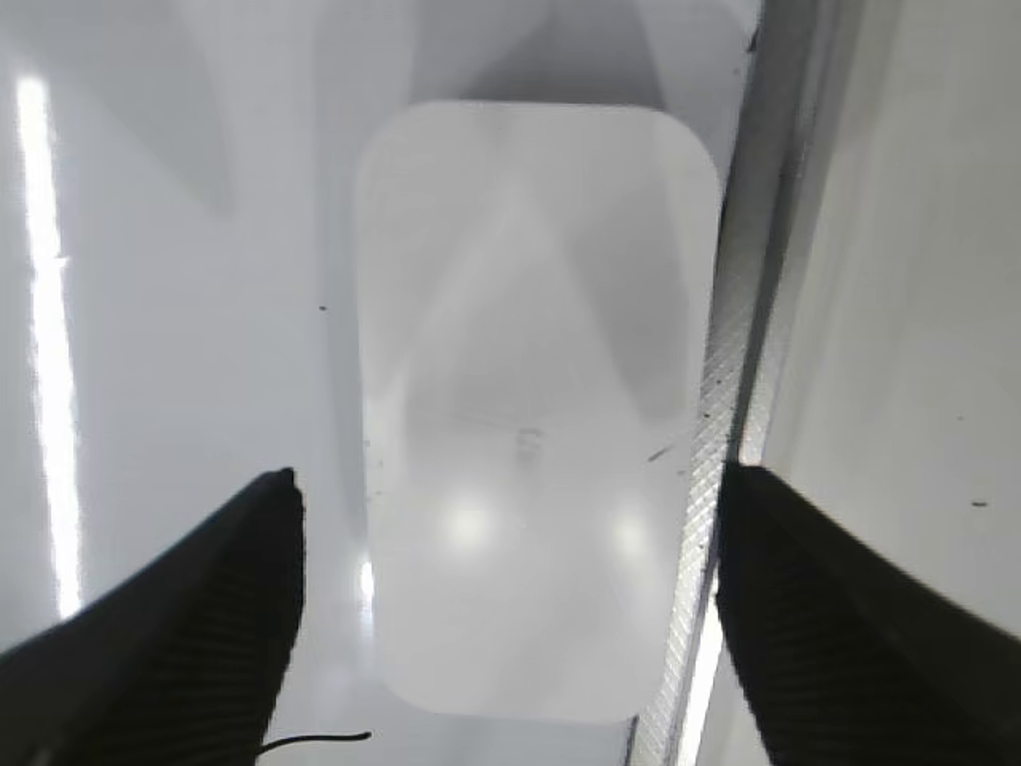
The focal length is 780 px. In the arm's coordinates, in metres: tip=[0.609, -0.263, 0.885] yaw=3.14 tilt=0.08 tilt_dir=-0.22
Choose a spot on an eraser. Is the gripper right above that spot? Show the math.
Eraser: at (536, 399)
Spot straight below the gripper: (513, 450)
Offset right in the picture ≈ 0.004 m
Offset up in the picture ≈ 0.011 m
Picture right, in the arm's axes = (cos(yaw), sin(yaw)) = (cos(3.14), sin(3.14)) = (-1.000, 0.002)
Picture up, in the arm's axes = (-sin(yaw), cos(yaw)) = (-0.002, -1.000)
Move = offset right × picture right + offset up × picture up = 0.004 × (-1.000, 0.002) + 0.011 × (-0.002, -1.000) = (-0.004, -0.011) m
Goal = tip + move = (0.609, -0.263) + (-0.004, -0.011) = (0.605, -0.274) m
Length of the move = √((-0.004)² + (-0.011)²) = 0.012 m
Lined up (within 0.02 m)? 0.012 < 0.02, so yes
